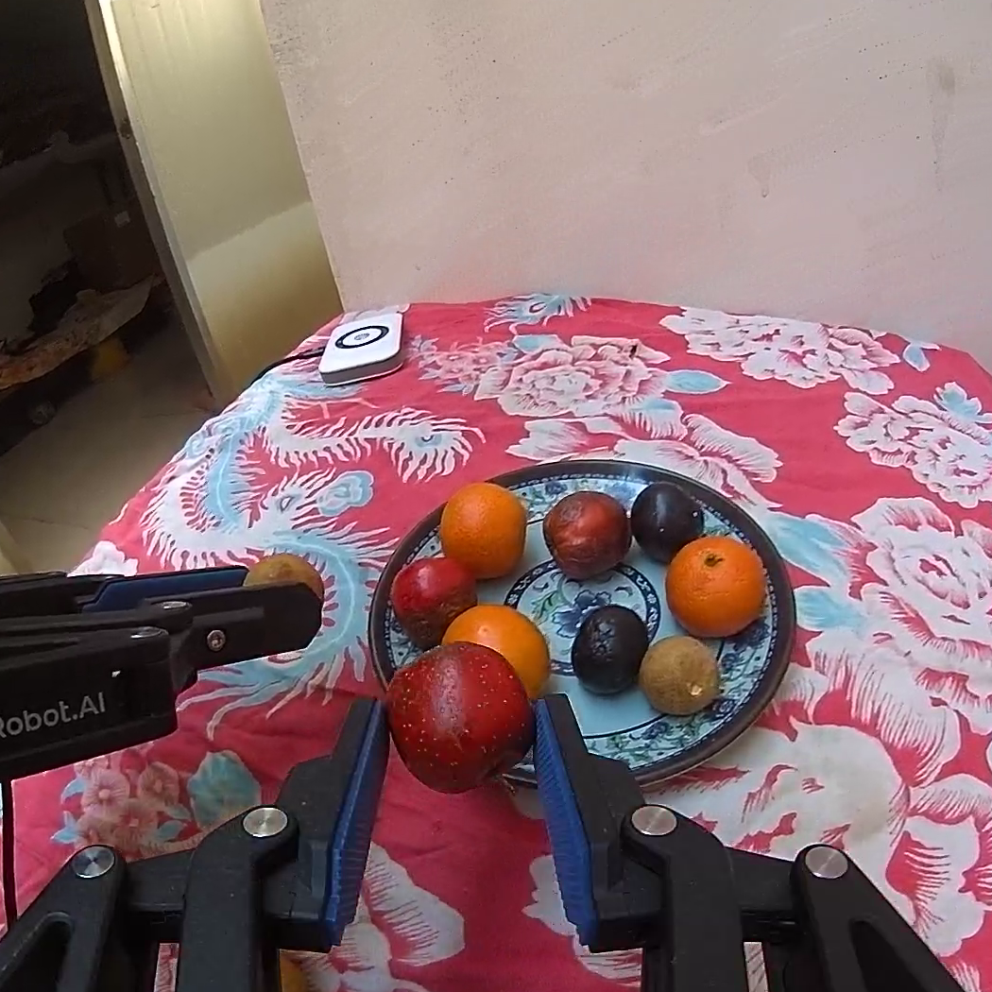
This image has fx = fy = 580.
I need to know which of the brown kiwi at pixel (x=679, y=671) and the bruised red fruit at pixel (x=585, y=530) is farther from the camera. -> bruised red fruit
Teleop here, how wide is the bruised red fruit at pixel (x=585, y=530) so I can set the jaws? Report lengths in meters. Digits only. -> 0.031
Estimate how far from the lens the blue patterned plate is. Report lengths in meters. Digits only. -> 0.168
